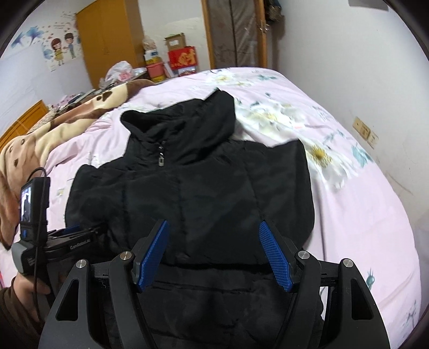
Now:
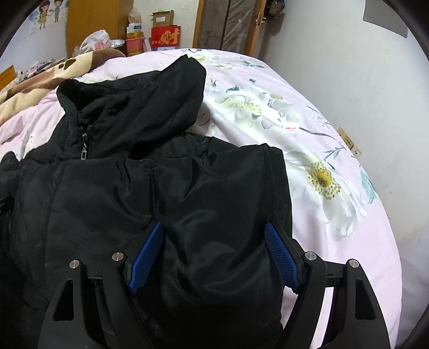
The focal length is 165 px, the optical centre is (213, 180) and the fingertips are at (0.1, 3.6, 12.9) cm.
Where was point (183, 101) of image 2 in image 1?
[224, 121]
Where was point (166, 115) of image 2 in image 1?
[216, 130]
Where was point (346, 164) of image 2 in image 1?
[340, 143]
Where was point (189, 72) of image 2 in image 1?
[223, 101]
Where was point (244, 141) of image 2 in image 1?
[267, 141]
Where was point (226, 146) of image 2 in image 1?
[258, 146]
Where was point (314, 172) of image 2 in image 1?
[313, 152]
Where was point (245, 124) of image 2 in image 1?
[266, 130]
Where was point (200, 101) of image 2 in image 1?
[234, 119]
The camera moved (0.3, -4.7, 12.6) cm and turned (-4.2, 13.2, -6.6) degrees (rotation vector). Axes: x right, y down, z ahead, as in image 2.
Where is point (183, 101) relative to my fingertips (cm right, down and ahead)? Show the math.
Same point in image 1: (224, 121)
Lens distortion: too large to triangulate
Estimated depth ≈ 19.5 cm
Right of the camera ≈ -3.9 cm
Down from the camera ≈ -10.3 cm
From the fingertips = (right, down, depth) - fingertips = (-3.9, -10.3, 19.5) - (0.1, 3.6, 12.9) = (-4.0, -13.9, 6.6) cm
Between the fingers? no
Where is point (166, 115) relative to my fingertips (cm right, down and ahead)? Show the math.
Same point in image 1: (216, 130)
Lens distortion: too large to triangulate
Estimated depth ≈ 19.0 cm
Right of the camera ≈ -5.9 cm
Down from the camera ≈ -8.1 cm
From the fingertips = (right, down, depth) - fingertips = (-5.9, -8.1, 19.0) - (0.1, 3.6, 12.9) = (-6.0, -11.7, 6.1) cm
Between the fingers? no
